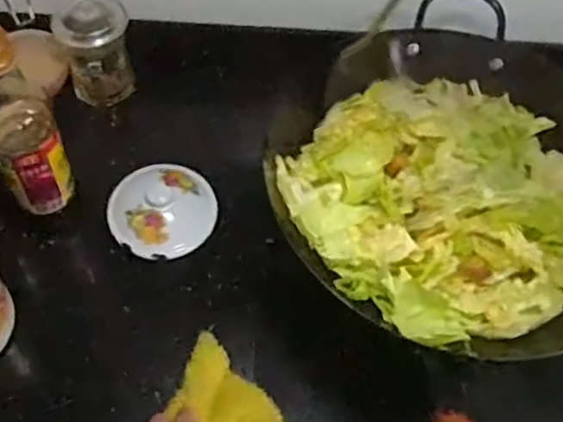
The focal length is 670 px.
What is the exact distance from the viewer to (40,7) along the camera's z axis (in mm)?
741

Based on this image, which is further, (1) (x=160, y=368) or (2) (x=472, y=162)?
(1) (x=160, y=368)

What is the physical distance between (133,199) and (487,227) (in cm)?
36.8

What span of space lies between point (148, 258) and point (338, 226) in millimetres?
227

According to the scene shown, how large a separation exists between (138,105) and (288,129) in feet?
0.640

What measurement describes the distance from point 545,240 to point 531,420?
183 mm

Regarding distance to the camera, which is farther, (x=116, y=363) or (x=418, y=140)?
(x=116, y=363)

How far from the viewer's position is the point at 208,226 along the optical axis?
0.748m

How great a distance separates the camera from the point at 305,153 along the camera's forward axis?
65.7 centimetres

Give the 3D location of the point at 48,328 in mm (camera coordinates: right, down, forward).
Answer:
(-270, 135, 756)

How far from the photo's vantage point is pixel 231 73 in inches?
32.86

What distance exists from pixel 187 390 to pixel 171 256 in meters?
0.149

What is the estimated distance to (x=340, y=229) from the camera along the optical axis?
1.999 feet

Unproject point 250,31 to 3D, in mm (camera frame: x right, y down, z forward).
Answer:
(-40, -225, 819)

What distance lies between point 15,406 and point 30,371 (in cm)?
3.9

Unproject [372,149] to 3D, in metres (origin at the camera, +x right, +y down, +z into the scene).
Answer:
(0.088, -0.061, 0.665)

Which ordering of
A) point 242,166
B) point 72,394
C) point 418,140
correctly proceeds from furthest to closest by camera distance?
point 242,166
point 72,394
point 418,140

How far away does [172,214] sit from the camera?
732mm

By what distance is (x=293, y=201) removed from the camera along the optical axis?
0.624 metres

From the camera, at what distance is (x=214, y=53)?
82.4 centimetres

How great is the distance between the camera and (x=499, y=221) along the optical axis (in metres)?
0.642

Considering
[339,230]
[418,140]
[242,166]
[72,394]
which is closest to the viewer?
[339,230]
